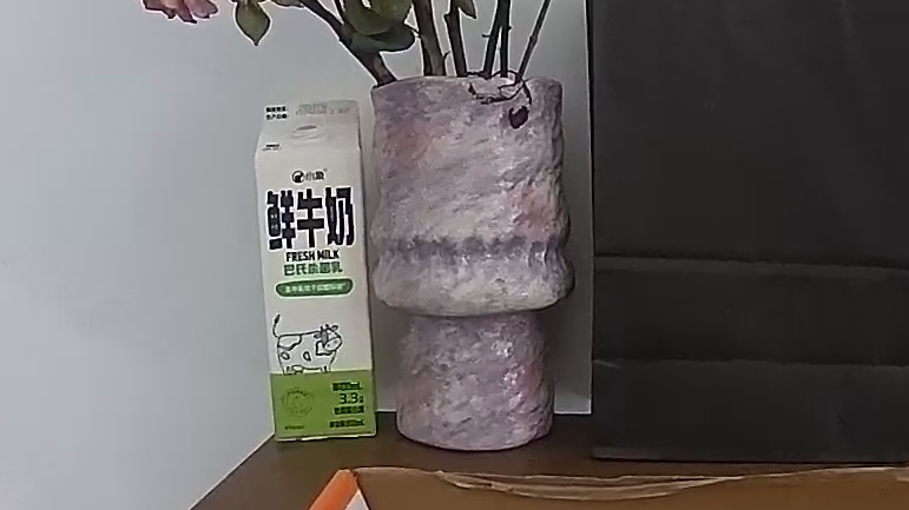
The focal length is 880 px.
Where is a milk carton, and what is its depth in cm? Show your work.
Position in the image: (310, 203)
Edge pixels: (306, 103), (324, 436)
Apparent span = √((324 - 306)² + (436 - 103)²) = 333 px
Real span ≈ 23.4 cm
Distance = focal length × real span / apparent span = 880 × 23.4 / 333 = 61.8 cm
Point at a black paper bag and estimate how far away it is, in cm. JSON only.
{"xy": [782, 107], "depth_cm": 50.6}
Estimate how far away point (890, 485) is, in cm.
32.9
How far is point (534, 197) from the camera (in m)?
0.546
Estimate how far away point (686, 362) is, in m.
0.544
